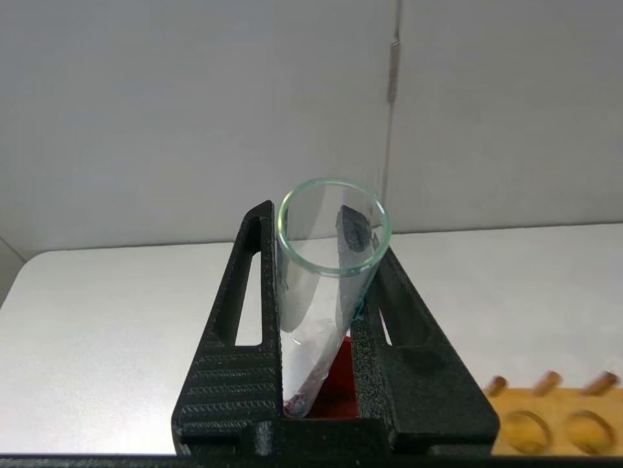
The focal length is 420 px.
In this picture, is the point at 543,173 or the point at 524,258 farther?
the point at 524,258

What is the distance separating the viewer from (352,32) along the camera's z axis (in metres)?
0.274

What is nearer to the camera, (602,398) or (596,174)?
(602,398)

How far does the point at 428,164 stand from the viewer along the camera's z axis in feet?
1.175

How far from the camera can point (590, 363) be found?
0.336 metres

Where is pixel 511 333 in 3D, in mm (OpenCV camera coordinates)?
(161, 80, 355)

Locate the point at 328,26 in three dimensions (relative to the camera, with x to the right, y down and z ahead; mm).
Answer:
(11, -133, 270)

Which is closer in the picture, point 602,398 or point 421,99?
point 602,398

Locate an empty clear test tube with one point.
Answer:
(322,273)

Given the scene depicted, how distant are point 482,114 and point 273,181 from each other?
0.172 m

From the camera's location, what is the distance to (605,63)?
29.5 cm

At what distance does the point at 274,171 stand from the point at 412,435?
1.022 feet

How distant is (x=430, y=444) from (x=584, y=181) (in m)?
0.380

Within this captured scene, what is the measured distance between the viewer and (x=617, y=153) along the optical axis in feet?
1.158

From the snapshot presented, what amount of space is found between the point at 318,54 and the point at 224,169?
0.128 metres

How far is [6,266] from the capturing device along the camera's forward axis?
0.471 m

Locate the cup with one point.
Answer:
[338, 390]

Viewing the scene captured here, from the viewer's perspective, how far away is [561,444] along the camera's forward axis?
225mm

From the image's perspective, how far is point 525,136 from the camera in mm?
339
